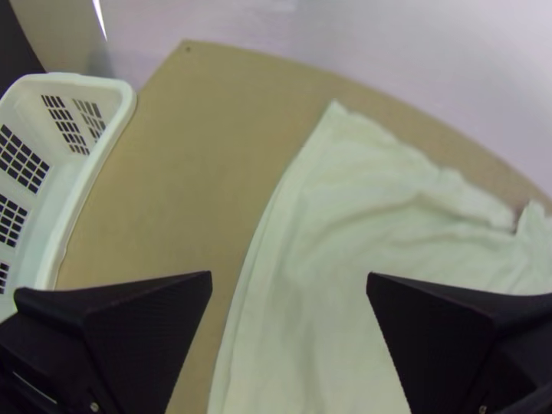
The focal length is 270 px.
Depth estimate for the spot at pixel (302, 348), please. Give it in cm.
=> ~22.1 cm.
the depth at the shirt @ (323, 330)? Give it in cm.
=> ~22.9 cm.
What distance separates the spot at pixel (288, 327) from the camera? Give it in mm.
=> ~228 mm.
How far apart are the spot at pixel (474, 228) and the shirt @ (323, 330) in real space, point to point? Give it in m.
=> ~0.252 m.
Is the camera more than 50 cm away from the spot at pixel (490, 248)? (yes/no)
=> No.
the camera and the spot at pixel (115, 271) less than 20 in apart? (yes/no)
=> Yes.
